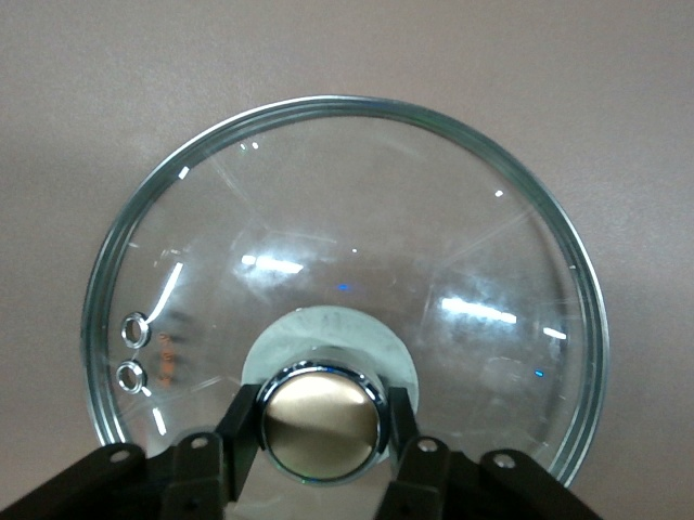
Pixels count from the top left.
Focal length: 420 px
1. Let me know the depth of the point at <18, 181>. No need to be exact.
Around 194 mm.
2. Range to the point at <255, 338>? No need to be exact.
Around 202 mm.
3. Can you tell how far the point at <129, 137> is from the camera? No need to be exact.
Around 191 mm.
4. What's the z-distance of the point at <672, 46> from the camera? No need to be exact.
Around 183 mm.
5. What is the distance between the point at <18, 181> and the point at <255, 338>, measured point to point? No need to be exact.
Around 132 mm.
6. How far from the camera would you say the point at <394, 100> is? No need to be exact.
Around 187 mm.
7. Depth to the point at <535, 143>, please. No need to be exact.
Around 189 mm.
8. how far away is the point at <217, 348> from the camera in this shot
No need to be exact.
Around 205 mm.
